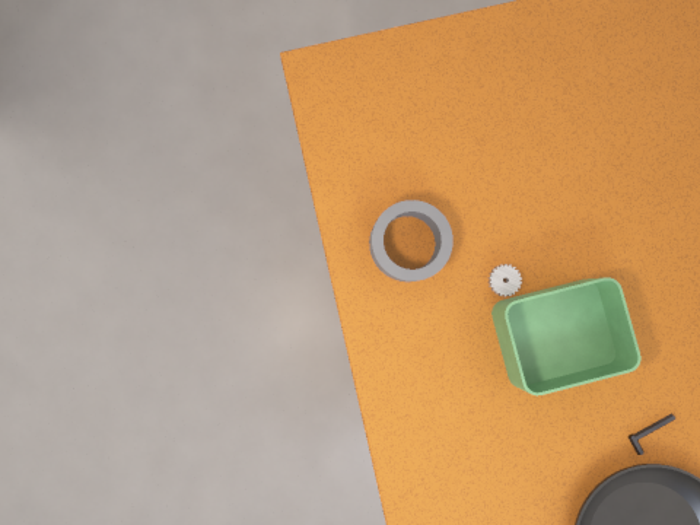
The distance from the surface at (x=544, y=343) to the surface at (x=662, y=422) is 18.7 cm.
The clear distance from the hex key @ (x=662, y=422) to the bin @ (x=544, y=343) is 9.4 cm.
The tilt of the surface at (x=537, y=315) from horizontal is 0°.
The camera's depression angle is 86°.
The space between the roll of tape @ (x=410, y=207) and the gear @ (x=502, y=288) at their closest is 6.6 cm.
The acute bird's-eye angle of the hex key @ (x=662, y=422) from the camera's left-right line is 28°.
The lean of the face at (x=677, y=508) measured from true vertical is 90°.
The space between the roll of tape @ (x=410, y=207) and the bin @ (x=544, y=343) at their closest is 9.3 cm.
